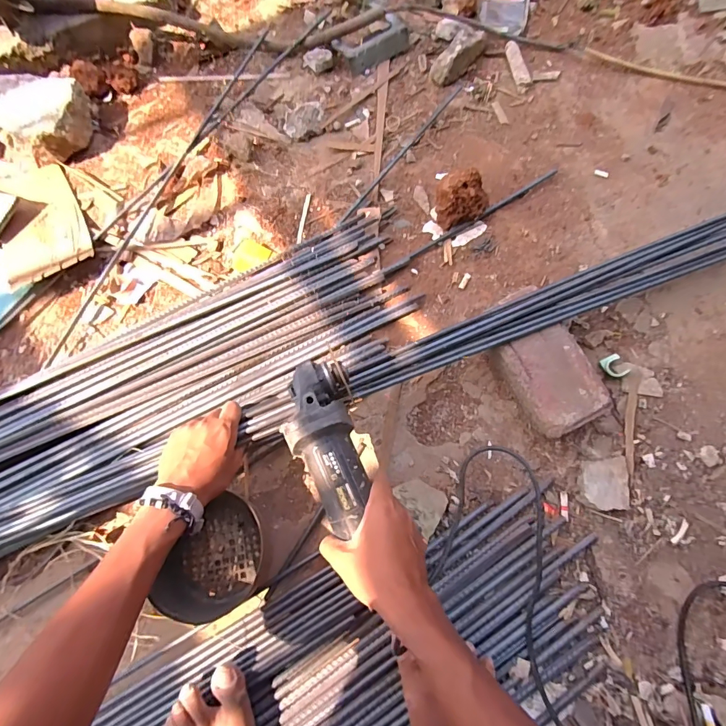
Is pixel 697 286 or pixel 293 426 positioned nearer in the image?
pixel 293 426

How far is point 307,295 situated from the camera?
0.615m

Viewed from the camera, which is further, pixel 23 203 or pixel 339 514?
pixel 23 203

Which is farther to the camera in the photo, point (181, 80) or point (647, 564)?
point (181, 80)

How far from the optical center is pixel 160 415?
1.875 ft

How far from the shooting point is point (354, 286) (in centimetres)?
61.9

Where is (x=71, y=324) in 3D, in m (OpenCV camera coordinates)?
(-0.455, -0.060, 0.637)

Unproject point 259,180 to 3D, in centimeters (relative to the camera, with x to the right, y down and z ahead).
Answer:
(-17.2, -30.3, 67.7)

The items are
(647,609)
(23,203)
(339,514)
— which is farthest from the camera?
(23,203)

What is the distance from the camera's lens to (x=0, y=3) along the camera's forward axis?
24.38 inches

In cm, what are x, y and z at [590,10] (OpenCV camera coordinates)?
(42.0, -65.1, 75.3)

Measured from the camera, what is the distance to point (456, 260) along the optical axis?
0.642 m

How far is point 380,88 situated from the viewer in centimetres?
72.5

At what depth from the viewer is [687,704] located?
45.5cm

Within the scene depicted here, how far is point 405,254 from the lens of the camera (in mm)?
651

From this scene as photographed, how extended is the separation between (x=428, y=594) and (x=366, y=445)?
22.4 cm

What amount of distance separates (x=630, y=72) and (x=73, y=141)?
95.8cm

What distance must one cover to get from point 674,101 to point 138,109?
0.932 metres

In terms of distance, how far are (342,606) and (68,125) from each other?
0.833 m

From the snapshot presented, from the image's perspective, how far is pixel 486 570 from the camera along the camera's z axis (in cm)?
50.8

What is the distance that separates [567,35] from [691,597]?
0.908 m

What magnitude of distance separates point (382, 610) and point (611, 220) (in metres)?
0.646

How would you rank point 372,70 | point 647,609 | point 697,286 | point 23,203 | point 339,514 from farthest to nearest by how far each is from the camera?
point 372,70
point 23,203
point 697,286
point 647,609
point 339,514
